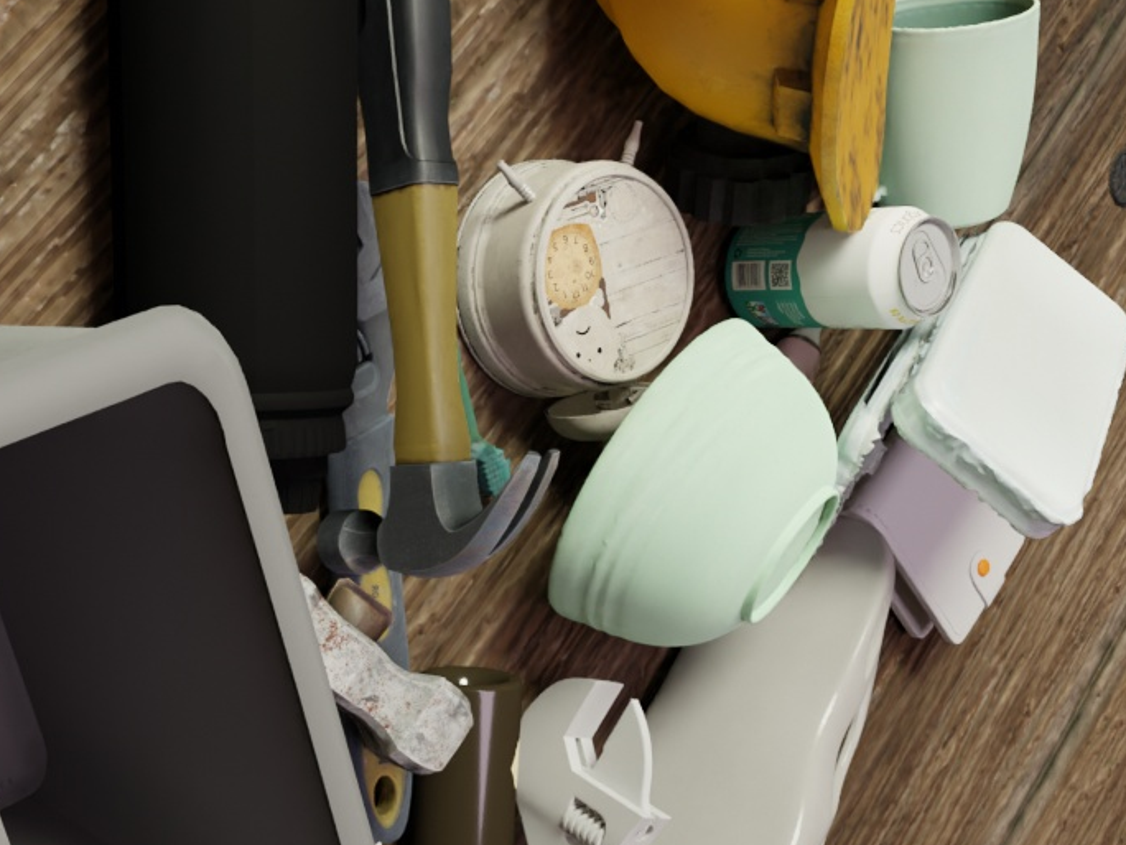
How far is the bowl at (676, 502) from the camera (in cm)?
65.1
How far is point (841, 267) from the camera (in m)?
0.68
